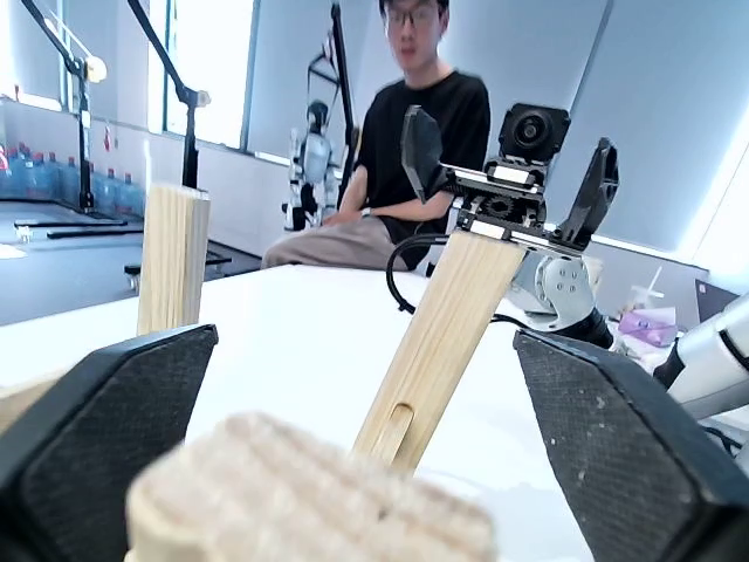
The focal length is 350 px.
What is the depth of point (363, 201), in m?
1.23
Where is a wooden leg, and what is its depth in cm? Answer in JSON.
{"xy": [476, 266], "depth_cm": 16.7}
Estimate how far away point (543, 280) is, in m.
0.28
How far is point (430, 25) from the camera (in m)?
0.96
